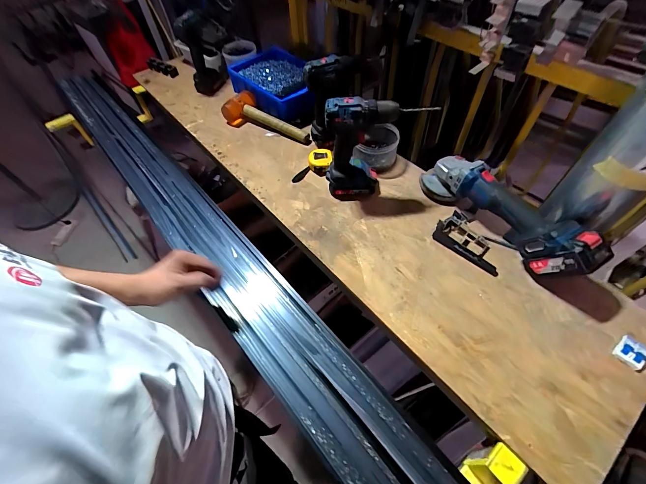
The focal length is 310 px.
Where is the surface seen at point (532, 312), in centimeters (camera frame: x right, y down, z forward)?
(38.3, 12.9, 56.1)

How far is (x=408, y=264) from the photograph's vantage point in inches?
25.11

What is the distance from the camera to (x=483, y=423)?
18.64 inches

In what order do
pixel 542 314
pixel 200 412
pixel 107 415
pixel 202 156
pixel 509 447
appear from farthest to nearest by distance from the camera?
pixel 202 156 > pixel 542 314 > pixel 509 447 > pixel 200 412 > pixel 107 415

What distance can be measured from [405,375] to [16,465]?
850 millimetres

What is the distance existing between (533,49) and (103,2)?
8.624 ft

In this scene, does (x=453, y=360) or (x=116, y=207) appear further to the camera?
(x=116, y=207)

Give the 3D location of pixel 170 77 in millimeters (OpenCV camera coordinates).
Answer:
(-603, -651, 1214)

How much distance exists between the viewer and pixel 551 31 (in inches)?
21.95

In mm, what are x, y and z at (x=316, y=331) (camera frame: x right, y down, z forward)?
(-11, 159, 546)

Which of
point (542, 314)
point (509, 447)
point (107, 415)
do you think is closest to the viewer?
point (107, 415)

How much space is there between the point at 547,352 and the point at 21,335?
0.67 m

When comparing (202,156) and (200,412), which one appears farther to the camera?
(202,156)

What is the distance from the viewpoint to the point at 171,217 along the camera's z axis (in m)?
0.73

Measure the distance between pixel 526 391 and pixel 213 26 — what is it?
62.50 inches

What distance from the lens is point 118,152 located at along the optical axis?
895 mm

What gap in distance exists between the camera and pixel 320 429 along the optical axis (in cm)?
45.9

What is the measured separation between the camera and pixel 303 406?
0.48 meters

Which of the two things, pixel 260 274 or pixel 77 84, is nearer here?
pixel 260 274

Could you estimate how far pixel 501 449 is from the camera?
45.7 centimetres

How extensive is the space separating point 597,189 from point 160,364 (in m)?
0.71

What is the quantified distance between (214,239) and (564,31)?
2.557ft

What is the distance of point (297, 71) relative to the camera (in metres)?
1.01
